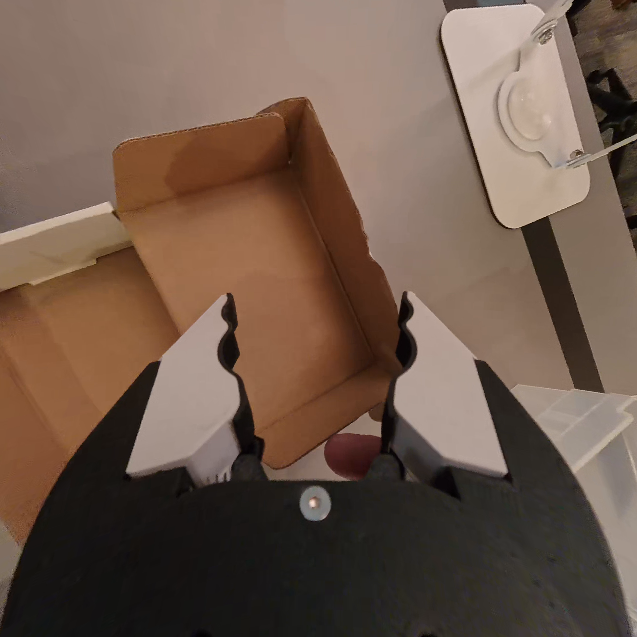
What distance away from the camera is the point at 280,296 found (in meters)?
0.170

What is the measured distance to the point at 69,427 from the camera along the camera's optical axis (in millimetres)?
171

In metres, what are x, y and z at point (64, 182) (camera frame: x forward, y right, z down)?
(0.177, -0.168, -0.090)

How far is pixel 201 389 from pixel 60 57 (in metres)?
0.256

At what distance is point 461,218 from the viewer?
275 mm

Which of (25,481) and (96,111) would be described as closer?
(25,481)

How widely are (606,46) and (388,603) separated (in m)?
2.747

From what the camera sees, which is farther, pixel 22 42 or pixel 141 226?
pixel 22 42

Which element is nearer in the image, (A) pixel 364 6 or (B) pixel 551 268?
(A) pixel 364 6

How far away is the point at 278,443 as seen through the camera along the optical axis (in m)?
0.152

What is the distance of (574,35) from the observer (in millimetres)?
1455

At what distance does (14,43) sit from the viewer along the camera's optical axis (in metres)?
0.169

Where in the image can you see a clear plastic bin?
(586,434)

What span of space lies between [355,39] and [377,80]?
0.038 metres

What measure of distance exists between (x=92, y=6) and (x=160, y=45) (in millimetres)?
43

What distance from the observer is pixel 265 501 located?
0.163 ft

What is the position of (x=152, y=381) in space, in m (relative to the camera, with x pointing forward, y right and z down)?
(0.079, -0.049, 0.019)

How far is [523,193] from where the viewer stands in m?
0.296
